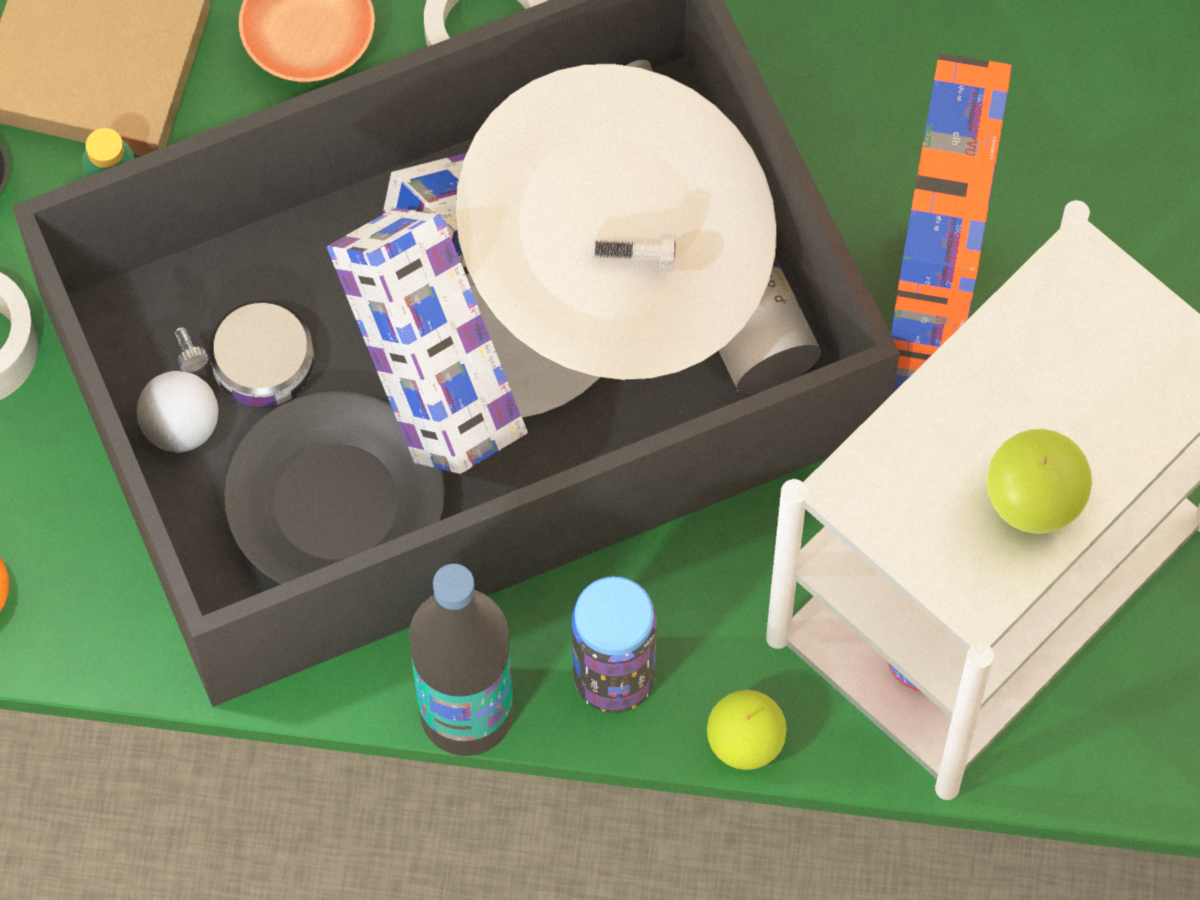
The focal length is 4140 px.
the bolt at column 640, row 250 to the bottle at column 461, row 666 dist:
0.40 m.
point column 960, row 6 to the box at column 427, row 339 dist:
0.62 m.
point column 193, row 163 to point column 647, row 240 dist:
0.37 m.
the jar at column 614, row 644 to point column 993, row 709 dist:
0.34 m.
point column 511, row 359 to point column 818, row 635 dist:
0.35 m.
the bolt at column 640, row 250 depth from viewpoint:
3.34 m.
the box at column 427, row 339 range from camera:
3.28 m.
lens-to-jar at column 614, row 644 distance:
3.20 m.
